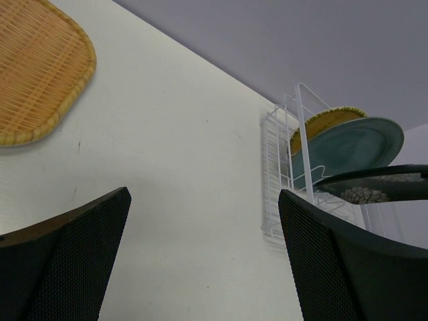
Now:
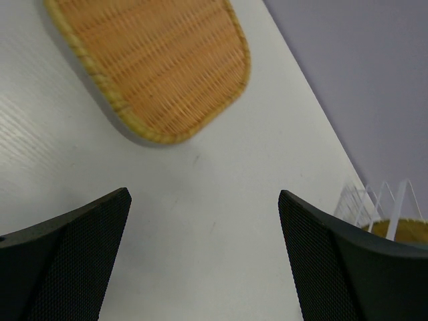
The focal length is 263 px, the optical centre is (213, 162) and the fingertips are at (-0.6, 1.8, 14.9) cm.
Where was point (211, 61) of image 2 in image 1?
[46, 52]
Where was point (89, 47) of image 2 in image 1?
out of view
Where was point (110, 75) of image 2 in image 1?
out of view
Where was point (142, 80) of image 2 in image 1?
out of view
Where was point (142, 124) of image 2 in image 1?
out of view
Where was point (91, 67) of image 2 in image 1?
out of view
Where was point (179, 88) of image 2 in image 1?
[20, 88]
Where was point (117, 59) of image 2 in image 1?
out of view
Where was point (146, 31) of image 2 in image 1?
out of view
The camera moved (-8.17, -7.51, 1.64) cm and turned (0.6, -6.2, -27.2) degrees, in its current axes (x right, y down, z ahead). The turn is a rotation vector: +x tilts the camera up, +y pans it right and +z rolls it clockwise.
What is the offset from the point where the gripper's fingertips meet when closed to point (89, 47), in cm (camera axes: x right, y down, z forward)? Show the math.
In image 1: out of view, so can't triangulate
Depth ≈ 21.2 cm
Right of the camera ≈ -10.1 cm
Down from the camera ≈ -9.4 cm
Offset = (right, down, depth) - fingertips = (-10.1, -9.4, 21.2) - (-0.6, 1.8, 14.9) = (-9.5, -11.2, 6.3) cm
Between the fingers? no
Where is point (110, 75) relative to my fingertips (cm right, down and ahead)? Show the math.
In image 1: out of view, so can't triangulate
Depth ≈ 22.3 cm
Right of the camera = (x - centre x) × depth / focal length = (110 - 213) × 22.3 / 263 = -8.7 cm
Down from the camera = (y - centre y) × depth / focal length = (75 - 162) × 22.3 / 263 = -7.4 cm
Offset = (right, down, depth) - fingertips = (-8.7, -7.4, 22.3) - (-0.6, 1.8, 14.9) = (-8.1, -9.2, 7.4) cm
Between the fingers? no
